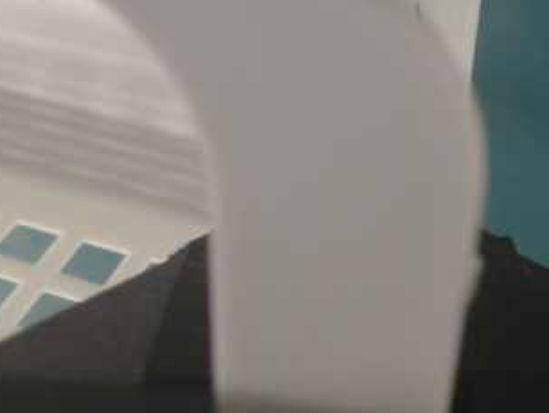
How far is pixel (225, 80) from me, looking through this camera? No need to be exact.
8 centimetres
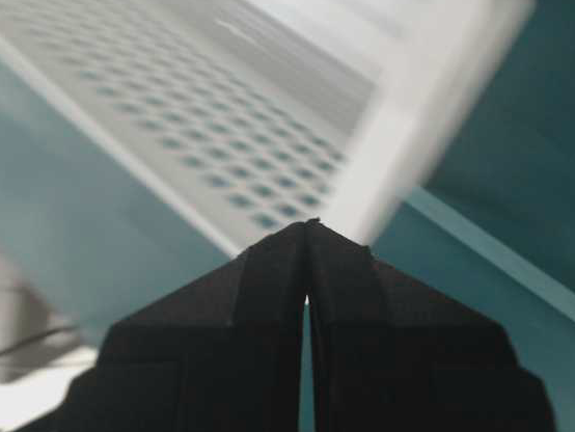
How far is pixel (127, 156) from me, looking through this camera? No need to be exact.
30 centimetres
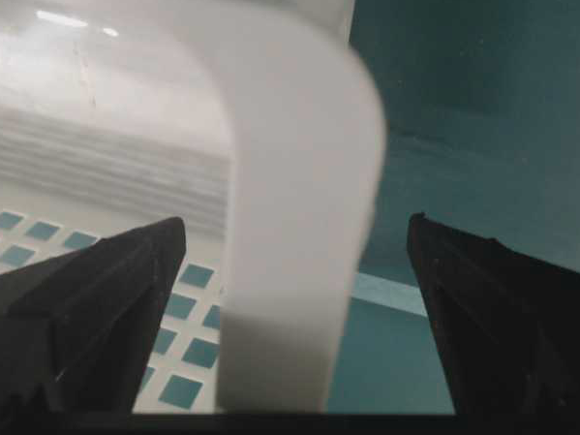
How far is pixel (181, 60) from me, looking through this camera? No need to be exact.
21 centimetres
